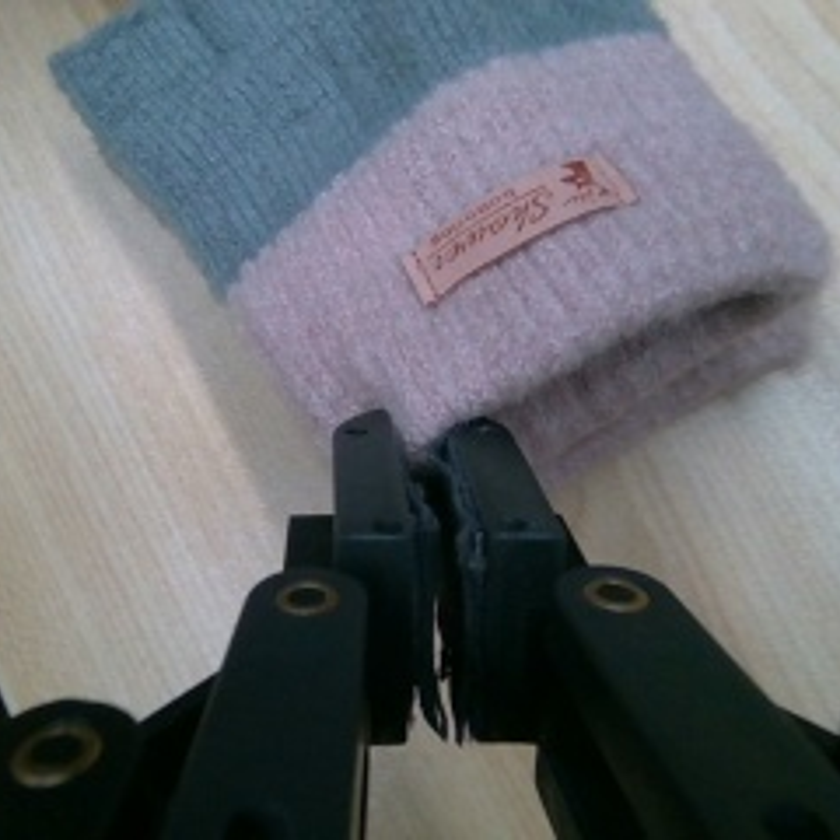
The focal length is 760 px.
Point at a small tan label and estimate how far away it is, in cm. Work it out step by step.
Location: (579, 187)
Endpoints: (411, 274), (614, 171)
Span in pixels = sqrt((614 - 411)^2 + (274 - 171)^2) = 228 px
Physical span: about 3.5 cm
Distance from the camera = focal length * physical span / span in pixels = 760 * 3.5 / 228 = 11.7 cm
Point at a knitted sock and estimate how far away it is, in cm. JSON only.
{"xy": [341, 148], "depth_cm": 14.0}
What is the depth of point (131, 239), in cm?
16.5
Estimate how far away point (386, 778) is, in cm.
14.3
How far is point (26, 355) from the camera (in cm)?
16.6
